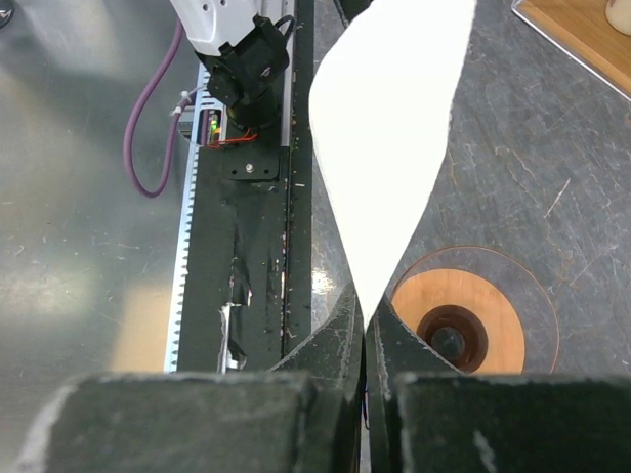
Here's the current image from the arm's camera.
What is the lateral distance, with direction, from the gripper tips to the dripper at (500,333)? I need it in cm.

right by 10.9

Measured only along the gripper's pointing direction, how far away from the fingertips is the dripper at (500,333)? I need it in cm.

8.8

